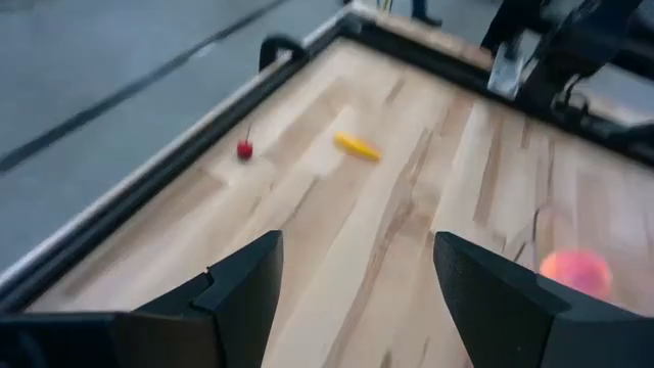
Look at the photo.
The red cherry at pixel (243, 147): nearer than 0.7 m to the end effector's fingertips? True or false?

true

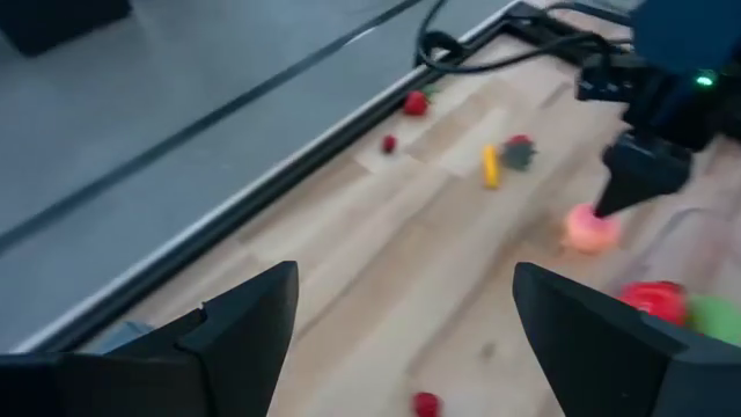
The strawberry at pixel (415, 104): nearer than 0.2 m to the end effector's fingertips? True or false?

false

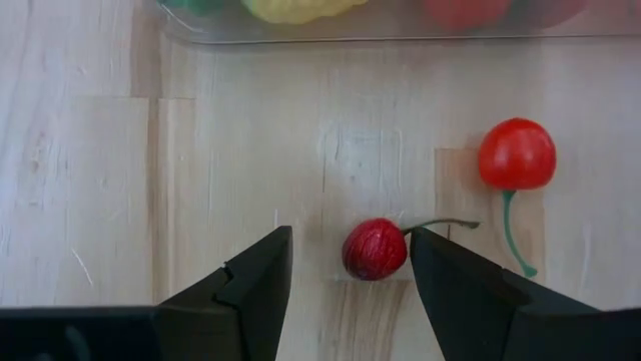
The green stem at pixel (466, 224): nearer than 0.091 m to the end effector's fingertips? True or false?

true

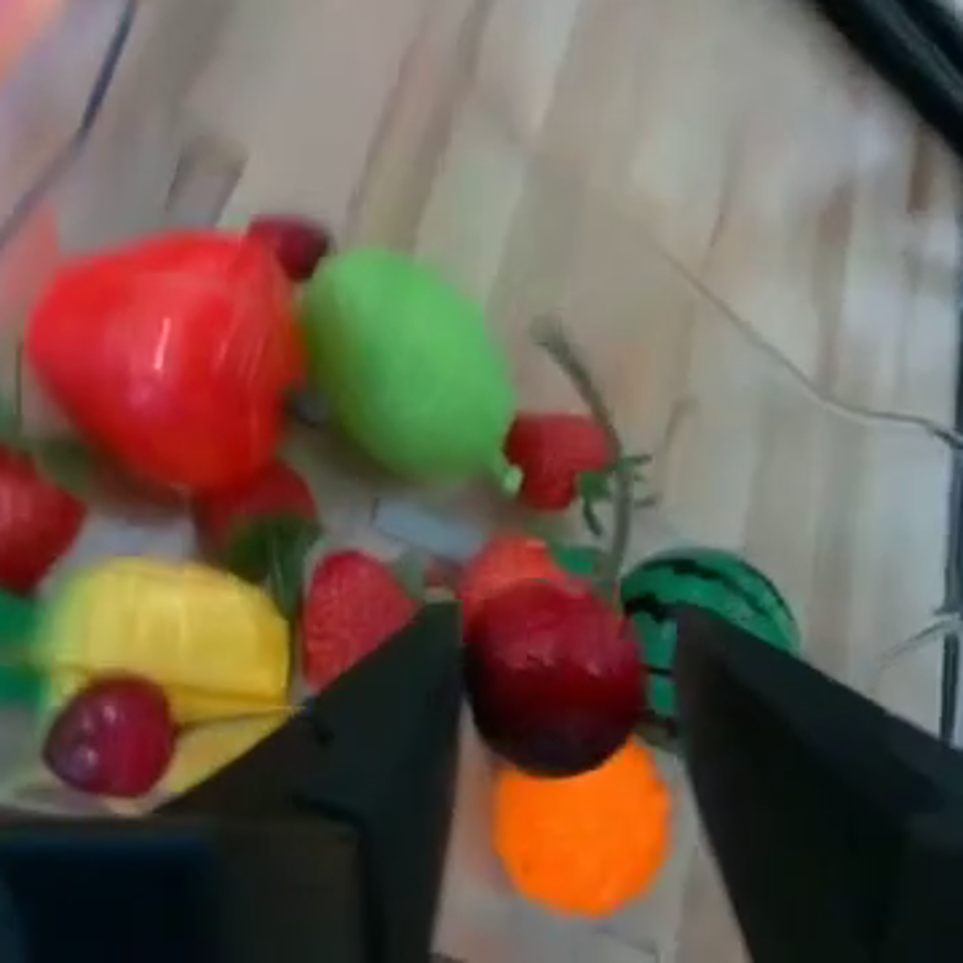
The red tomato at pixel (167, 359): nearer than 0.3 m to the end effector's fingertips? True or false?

true

